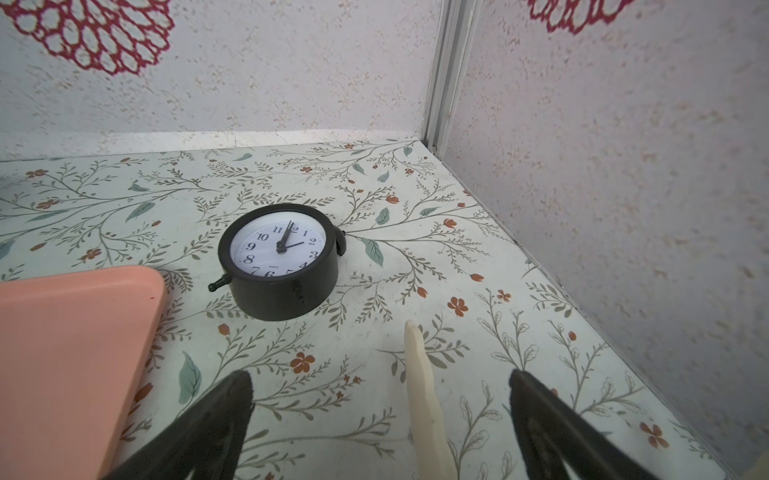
Q1. Looking down the gripper's axis, how far ahead of the tips is the small black clock near (278,257)? A rough figure will do.
A1. Counting only the direction the gripper points, the small black clock near (278,257) is ahead of the jaw tips by 0.12 m.

Q2. My fingers vs the small black clock near (278,257): how far apart, left to right? A rough figure will do.
A2. Relative to the jaws, the side-to-side position of the small black clock near (278,257) is 0.08 m left.

